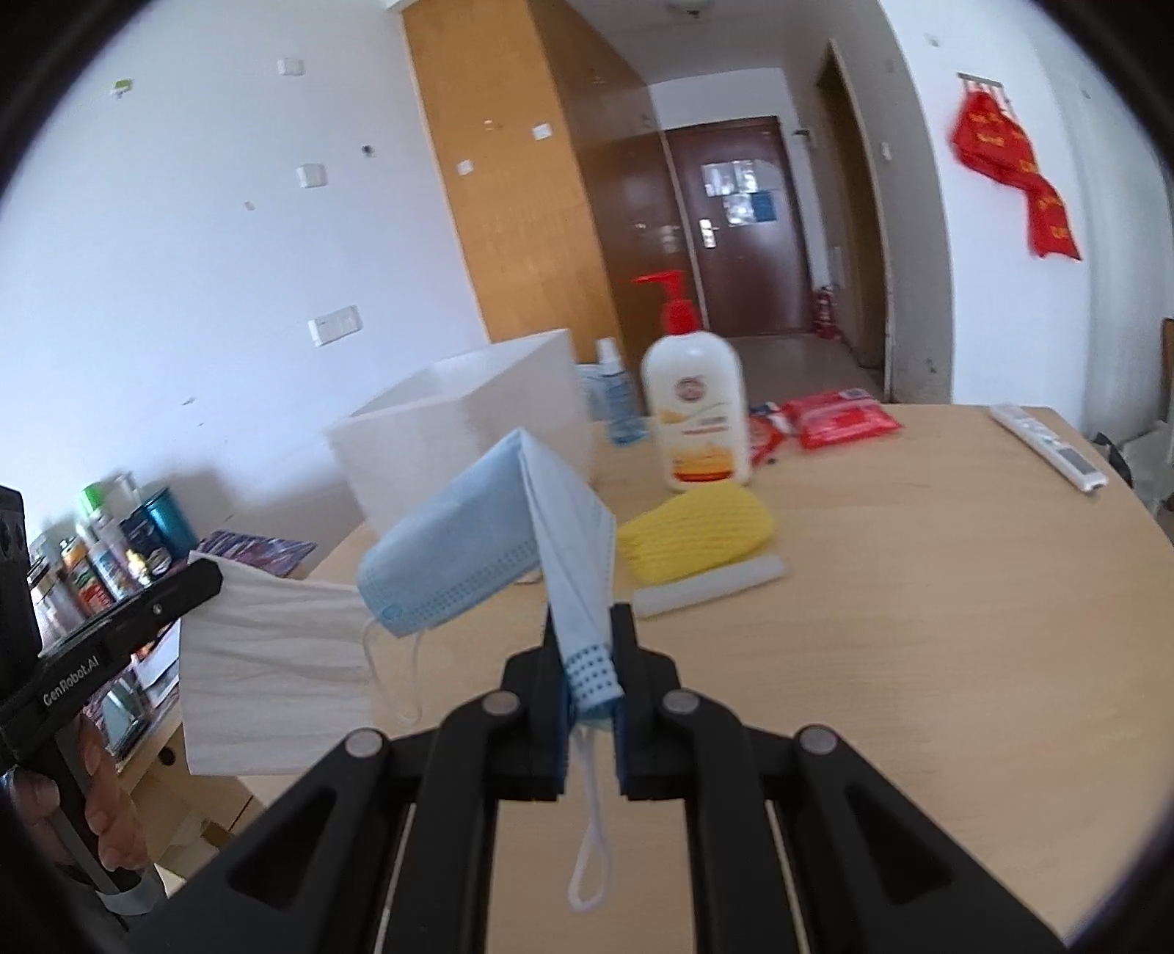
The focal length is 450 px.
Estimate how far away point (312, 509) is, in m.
1.07
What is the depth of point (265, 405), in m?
0.93
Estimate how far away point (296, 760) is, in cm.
12.9
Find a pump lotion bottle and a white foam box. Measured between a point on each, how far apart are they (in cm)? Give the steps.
Pump lotion bottle: pixel (695, 389), depth ≈ 34.5 cm
White foam box: pixel (401, 448), depth ≈ 31.1 cm
Difference across the image ≈ 22.9 cm
Depth difference = 34.5 − 31.1 = 3.4 cm
Distance = √(difference across the image² + depth difference²) = √(22.9² + 3.4²) = 23.2 cm
